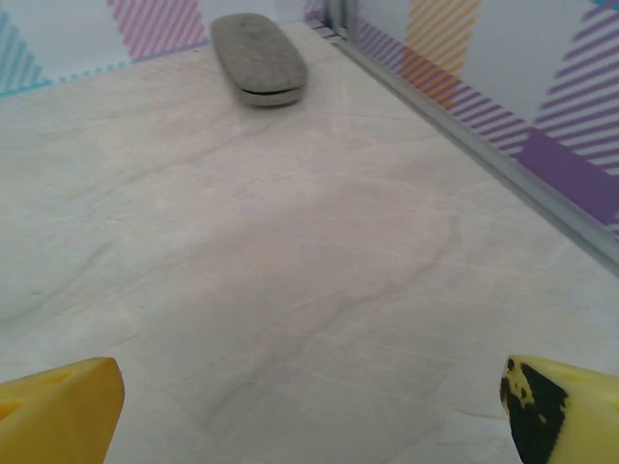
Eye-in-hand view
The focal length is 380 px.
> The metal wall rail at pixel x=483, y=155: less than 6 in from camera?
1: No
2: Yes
1: No
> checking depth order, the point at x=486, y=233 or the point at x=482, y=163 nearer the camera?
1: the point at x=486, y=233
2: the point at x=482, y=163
1: the point at x=486, y=233
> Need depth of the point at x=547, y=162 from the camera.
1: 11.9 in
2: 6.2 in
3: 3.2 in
1: 11.9 in
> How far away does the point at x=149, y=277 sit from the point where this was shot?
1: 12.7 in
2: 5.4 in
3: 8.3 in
3: 8.3 in
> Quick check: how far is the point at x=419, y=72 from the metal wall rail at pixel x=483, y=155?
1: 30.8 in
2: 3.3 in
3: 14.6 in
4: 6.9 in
4: 6.9 in
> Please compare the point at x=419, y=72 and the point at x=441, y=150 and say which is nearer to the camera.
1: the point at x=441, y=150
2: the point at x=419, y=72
1: the point at x=441, y=150
